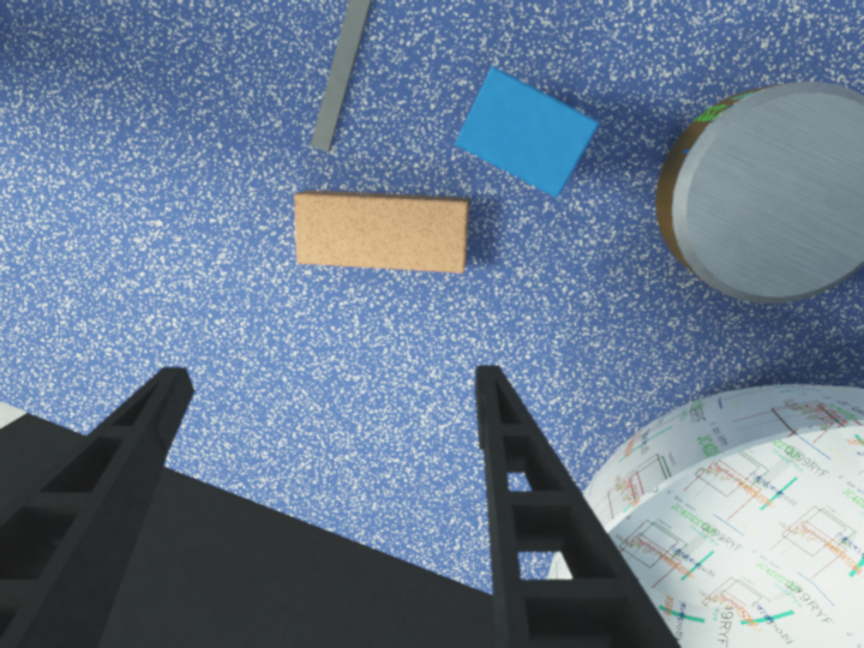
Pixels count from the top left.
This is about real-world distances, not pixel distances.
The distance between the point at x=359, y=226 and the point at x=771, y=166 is 0.166 m.
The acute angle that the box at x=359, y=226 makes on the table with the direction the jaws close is 2°.
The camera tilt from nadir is 20°.
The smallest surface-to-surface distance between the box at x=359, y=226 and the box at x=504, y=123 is 0.022 m.
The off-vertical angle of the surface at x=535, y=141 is 90°.
